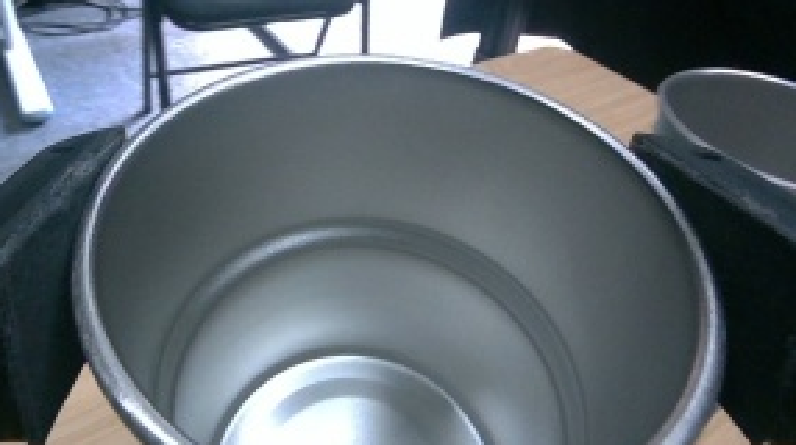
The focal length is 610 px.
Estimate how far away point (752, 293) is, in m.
0.07
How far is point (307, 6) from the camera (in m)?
1.12
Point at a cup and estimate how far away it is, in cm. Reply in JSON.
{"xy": [382, 229], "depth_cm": 10.5}
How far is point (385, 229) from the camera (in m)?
0.10
